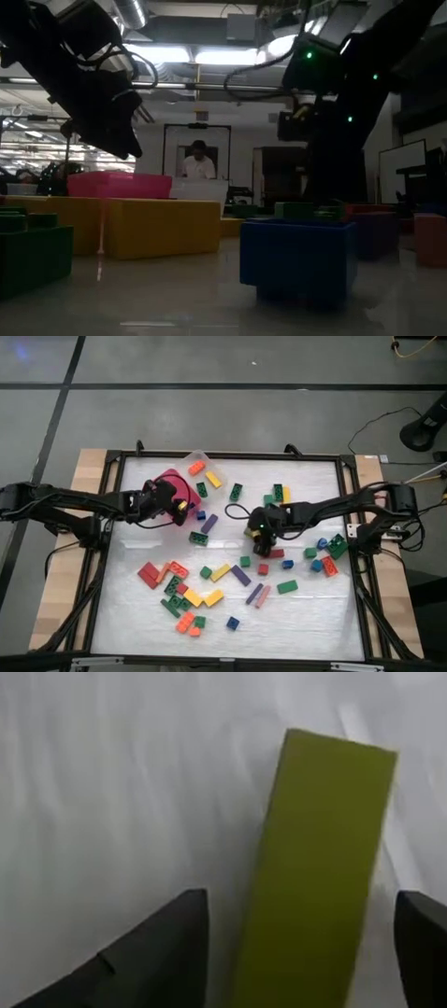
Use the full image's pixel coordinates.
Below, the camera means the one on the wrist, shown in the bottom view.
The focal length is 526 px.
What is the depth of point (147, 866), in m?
0.125
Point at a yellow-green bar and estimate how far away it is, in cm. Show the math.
Pixel: (308, 915)
Opposite edges: (247, 902), (364, 928)
Size in pixels = sqrt((364 - 247)**2 + (928 - 902)**2) = 120 px
Physical size ~ 2.4 cm
Depth = focal length * physical size / size in pixels = 526 * 2.4 / 120 = 10.5 cm
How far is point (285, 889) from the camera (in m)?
0.108
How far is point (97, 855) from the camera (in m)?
0.125
